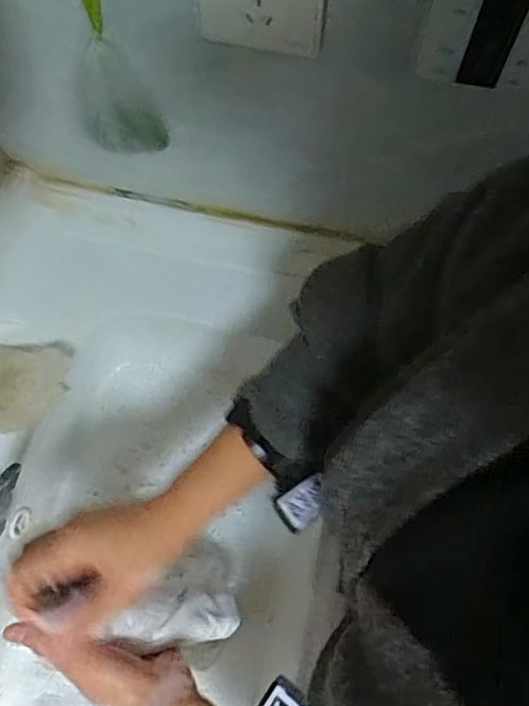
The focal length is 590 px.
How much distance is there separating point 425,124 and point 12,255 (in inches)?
18.37

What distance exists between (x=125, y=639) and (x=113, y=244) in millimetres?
413

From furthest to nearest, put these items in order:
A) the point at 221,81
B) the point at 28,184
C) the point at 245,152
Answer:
the point at 28,184 → the point at 245,152 → the point at 221,81

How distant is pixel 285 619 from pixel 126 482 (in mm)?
223

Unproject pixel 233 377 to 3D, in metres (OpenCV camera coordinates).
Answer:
(-0.035, 0.028, 0.684)

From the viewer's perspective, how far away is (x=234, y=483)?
437 millimetres

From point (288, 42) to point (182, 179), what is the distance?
0.243 metres

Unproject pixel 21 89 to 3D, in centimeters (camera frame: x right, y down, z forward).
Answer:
(-22.1, -24.0, 53.7)

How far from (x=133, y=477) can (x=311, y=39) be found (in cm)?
47.8

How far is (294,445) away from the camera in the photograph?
1.409ft

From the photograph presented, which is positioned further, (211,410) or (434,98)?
(211,410)

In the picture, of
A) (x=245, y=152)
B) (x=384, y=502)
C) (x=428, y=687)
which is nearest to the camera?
(x=428, y=687)

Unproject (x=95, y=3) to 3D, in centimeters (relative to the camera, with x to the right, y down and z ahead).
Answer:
(-12.1, -25.0, 41.7)

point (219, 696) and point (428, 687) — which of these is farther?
point (219, 696)

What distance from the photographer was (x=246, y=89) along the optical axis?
1.580 ft

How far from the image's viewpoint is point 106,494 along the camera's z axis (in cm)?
66.0

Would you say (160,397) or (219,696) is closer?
(219,696)

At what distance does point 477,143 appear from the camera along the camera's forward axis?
0.456 m

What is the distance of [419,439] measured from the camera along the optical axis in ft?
0.919

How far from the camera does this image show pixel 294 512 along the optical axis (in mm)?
434

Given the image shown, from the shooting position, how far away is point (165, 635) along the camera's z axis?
47.6 cm

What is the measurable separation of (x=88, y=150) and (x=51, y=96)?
0.241 feet

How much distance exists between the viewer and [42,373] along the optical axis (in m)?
0.597
